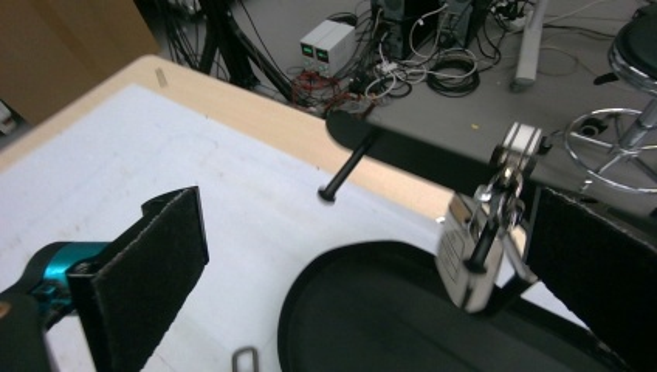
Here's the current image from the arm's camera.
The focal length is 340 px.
**Question:** Camera-to-tray near (372, 309) range? Give it in centimetres. Round it.
**Answer:** 29 cm.

**Question:** Compute the depth of the padlock near (454, 254) in camera coordinates. Give it in centimetres. Round it.
**Answer:** 17 cm.

**Question:** how far away is the spot at pixel (329, 168) from the camera in this shot
Give it in centimetres. Round it.
**Answer:** 42 cm.

**Question:** Determine whether the spot at pixel (56, 47) is positioned farther from the camera than the spot at pixel (555, 315).
**Answer:** Yes.

**Question:** How far do you reckon the padlock near (454, 254) is from the tray near (372, 309)? Give it in centimetres. Round it.
**Answer:** 15 cm.

**Question:** distance camera the spot at pixel (615, 126)
Give it in centimetres. Round it.
**Answer:** 106 cm.

**Question:** the depth at the spot at pixel (366, 16)? Give it in centimetres. Round it.
**Answer:** 177 cm.

**Question:** Are the camera and the spot at pixel (436, 132) more than 70 cm apart?
**Answer:** Yes.

